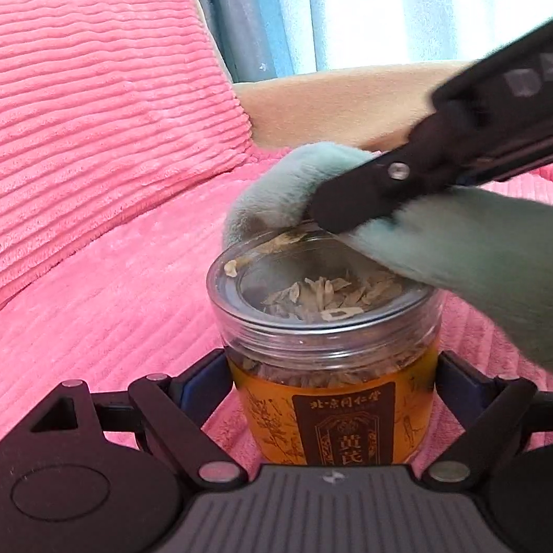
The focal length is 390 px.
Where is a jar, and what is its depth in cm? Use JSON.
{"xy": [330, 341], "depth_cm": 10.2}
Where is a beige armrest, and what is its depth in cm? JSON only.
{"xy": [368, 107], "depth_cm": 63.9}
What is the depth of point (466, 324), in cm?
23.2
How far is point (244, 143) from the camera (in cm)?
71.5
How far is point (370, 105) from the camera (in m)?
0.635
